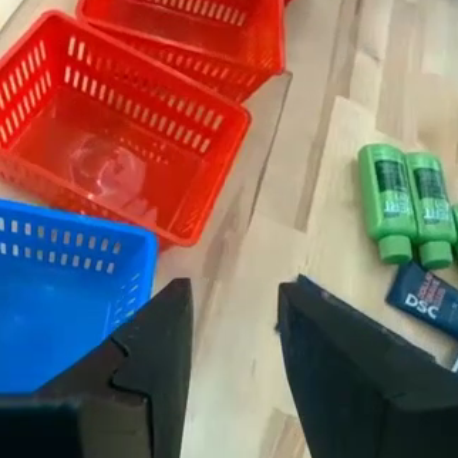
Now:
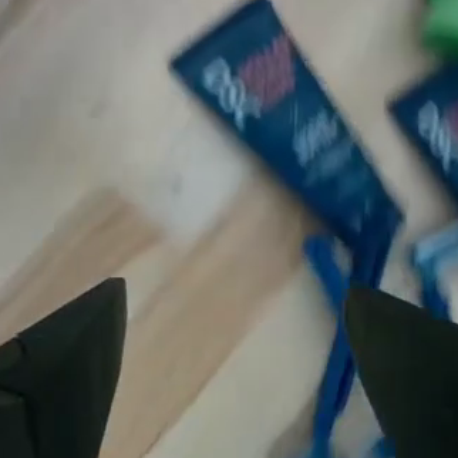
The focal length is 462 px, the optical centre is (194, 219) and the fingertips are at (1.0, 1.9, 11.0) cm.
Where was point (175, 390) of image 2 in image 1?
out of view
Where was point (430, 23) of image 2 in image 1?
[383, 253]
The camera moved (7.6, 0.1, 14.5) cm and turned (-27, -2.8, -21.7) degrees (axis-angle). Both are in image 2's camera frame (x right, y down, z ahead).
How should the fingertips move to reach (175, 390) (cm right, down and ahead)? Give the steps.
In image 1: out of view, so can't triangulate
Depth ≈ 18.3 cm
Right of the camera = (x - centre x) · depth / focal length = (175 - 194) · 18.3 / 462 = -0.8 cm
Down from the camera = (y - centre y) · depth / focal length = (390 - 219) · 18.3 / 462 = 6.8 cm
From the fingertips = (right, down, depth) - fingertips = (-0.8, 6.8, 18.3) - (1.0, 1.9, 11.0) = (-1.8, 4.9, 7.3) cm
Would the fingertips close on that exact spot? no
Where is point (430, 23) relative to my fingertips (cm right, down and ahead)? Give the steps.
In image 1: (383, 253)
Lens distortion: small
Without the rotation = (383, 253) rotated by (27, 2.8, 21.7) degrees = (433, 109)
Disparity in y = 109 - 23 = 86 px
Pixels from centre = 109 - 219 = -110 px
Depth = (focal length · move down - pixels from centre · move ahead) / disparity = (462 · 0.1 - (-110) · 14.5) / 86 = (46.2 - (-1595)) / 86 = 1641.2 / 86 = 19.1 cm
Right of the camera = (x - centre x) · depth / focal length = (430 - 194) · 19.1 / 462 = 9.8 cm
Down from the camera = (y - centre y) · depth / focal length = (23 - 219) · 19.1 / 462 = -8.1 cm
From the fingertips = (right, down, depth) - fingertips = (9.8, -8.1, 19.1) - (1.0, 1.9, 11.0) = (8.8, -10.0, 8.1) cm
Would the fingertips close on that exact spot? no
